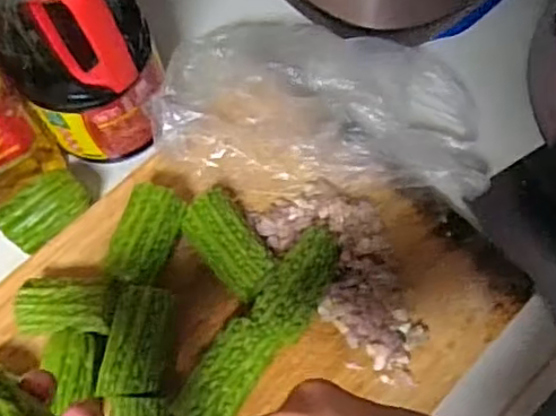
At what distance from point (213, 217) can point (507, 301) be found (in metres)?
0.22

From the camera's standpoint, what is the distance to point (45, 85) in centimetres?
44.5

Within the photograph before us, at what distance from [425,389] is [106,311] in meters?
0.22

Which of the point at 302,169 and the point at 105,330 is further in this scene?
the point at 302,169

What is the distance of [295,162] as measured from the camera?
51.8cm

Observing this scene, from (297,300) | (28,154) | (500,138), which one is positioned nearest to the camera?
(297,300)

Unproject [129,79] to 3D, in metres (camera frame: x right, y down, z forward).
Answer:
(-0.101, -0.087, 0.461)

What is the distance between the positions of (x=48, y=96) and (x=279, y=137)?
0.17 meters

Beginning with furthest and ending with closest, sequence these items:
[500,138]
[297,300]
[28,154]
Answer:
[500,138]
[28,154]
[297,300]

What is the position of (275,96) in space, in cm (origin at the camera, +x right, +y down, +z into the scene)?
(-0.2, -8.4, 51.2)

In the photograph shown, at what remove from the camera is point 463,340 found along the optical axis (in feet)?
1.53

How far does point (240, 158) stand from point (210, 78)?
0.07m

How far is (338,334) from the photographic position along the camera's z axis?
0.47 metres

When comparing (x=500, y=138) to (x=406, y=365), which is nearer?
(x=406, y=365)

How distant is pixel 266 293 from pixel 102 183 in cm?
18.2

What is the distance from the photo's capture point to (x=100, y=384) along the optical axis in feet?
1.45

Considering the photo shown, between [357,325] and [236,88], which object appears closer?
[357,325]

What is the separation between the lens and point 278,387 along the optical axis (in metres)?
0.47

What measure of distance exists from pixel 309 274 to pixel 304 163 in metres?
0.10

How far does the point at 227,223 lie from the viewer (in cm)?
47.3

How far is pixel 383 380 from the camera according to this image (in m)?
0.46

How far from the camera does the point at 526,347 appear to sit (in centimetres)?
47.0

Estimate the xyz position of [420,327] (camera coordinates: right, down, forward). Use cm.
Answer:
(9.9, 8.3, 46.9)
